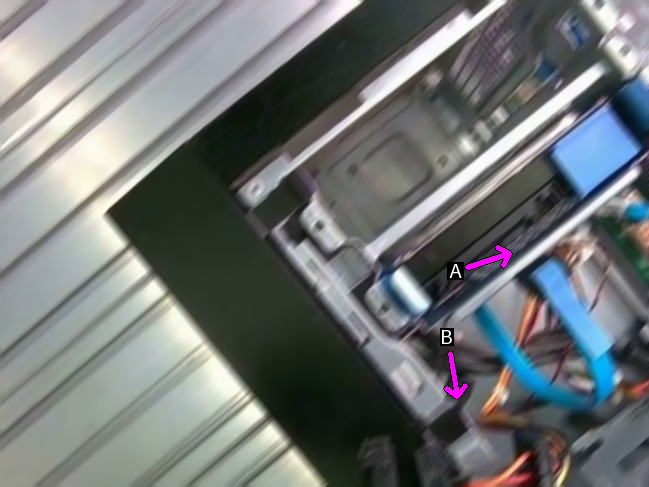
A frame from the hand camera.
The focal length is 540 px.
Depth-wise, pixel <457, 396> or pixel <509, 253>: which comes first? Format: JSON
{"value": "pixel <509, 253>"}
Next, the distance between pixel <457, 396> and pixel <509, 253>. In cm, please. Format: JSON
{"value_cm": 12.0}
